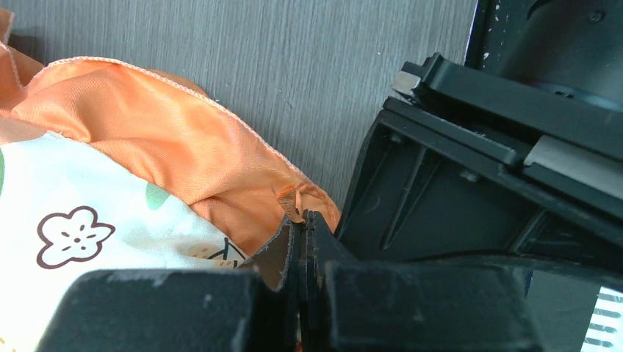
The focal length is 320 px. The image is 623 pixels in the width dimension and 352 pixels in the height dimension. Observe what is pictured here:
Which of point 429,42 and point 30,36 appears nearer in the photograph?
point 429,42

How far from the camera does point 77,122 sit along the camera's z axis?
0.140 metres

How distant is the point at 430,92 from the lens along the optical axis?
109mm

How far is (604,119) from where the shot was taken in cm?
7.8

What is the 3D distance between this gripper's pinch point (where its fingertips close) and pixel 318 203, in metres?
0.018

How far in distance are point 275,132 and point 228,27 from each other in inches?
3.40

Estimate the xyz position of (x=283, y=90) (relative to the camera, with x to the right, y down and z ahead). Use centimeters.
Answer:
(-2.1, -6.5, 23.6)

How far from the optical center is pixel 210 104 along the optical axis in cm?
16.7

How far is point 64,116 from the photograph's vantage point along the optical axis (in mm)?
139

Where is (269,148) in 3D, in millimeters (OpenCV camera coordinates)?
(-21, -15, 166)

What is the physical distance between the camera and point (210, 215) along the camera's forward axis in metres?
0.146

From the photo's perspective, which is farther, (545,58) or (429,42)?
(429,42)

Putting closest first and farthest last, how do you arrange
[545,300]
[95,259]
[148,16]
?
1. [95,259]
2. [545,300]
3. [148,16]

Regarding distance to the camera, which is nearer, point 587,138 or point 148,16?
point 587,138

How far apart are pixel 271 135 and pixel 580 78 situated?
185 millimetres

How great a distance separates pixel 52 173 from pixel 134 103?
0.054 meters

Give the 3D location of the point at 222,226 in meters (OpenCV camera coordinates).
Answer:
(-0.041, 0.023, 0.148)

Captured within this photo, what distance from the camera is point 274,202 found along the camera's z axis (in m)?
0.164

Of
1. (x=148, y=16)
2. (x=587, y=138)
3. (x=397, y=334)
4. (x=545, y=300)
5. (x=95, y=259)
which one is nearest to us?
(x=397, y=334)

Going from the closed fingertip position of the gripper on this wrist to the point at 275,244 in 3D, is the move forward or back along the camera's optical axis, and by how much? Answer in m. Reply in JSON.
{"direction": "back", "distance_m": 0.049}

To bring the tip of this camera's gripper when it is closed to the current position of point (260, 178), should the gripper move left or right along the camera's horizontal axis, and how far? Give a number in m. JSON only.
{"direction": "left", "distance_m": 0.022}

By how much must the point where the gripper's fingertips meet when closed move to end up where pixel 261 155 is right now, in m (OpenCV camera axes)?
(-0.022, -0.030, 0.014)

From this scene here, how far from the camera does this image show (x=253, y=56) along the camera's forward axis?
9.34 inches

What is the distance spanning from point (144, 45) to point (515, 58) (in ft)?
0.839

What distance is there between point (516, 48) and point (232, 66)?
190 millimetres

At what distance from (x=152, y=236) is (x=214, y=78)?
0.509ft

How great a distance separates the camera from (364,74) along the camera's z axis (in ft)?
0.740
